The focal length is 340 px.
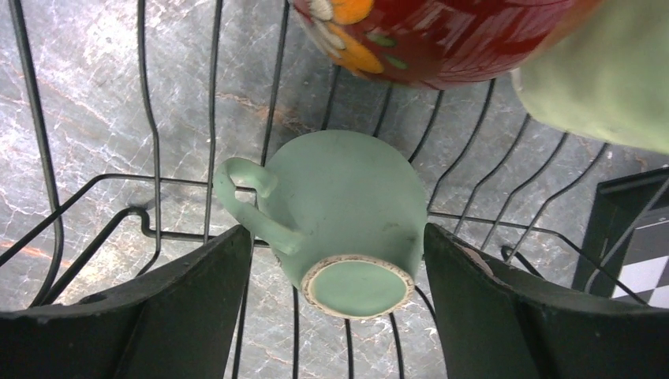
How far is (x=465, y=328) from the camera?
0.322ft

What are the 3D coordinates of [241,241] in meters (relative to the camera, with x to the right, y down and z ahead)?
(-0.039, 0.020, 0.132)

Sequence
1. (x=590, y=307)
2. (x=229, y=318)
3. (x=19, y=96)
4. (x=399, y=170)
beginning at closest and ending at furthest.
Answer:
(x=590, y=307), (x=229, y=318), (x=399, y=170), (x=19, y=96)

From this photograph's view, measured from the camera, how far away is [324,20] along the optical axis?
0.109m

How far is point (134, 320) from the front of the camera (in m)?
0.064

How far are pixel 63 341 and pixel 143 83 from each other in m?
0.158

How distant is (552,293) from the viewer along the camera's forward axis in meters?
0.076

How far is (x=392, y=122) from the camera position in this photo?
0.673 ft

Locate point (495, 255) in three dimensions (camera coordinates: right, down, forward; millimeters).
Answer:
(125, 52, 274)

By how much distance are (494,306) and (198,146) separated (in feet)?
0.567

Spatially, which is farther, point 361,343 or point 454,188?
point 361,343

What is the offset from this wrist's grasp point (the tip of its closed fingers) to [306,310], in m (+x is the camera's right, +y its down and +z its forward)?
(-0.025, 0.079, 0.127)

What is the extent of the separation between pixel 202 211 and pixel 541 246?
0.867ft

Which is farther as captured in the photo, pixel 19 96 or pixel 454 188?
pixel 454 188

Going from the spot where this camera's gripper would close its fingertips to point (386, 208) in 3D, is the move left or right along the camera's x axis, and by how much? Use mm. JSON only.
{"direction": "right", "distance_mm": 20}

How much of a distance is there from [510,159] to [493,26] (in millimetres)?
167

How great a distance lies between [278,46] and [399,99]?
74 millimetres

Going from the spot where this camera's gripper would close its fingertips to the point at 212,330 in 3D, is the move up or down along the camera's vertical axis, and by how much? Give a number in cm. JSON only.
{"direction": "down", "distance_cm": 2.3}

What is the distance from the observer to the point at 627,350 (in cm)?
4.7

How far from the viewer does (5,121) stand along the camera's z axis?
0.174 meters

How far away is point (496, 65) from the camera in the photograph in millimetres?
103

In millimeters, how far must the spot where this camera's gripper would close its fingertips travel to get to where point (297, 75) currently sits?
90

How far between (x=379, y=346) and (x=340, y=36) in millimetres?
284

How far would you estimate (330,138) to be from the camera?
0.150 metres

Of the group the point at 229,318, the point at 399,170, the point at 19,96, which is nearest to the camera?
the point at 229,318

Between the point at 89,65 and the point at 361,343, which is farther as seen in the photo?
the point at 361,343

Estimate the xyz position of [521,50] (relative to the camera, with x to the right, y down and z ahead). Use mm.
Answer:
(52, -40, 97)
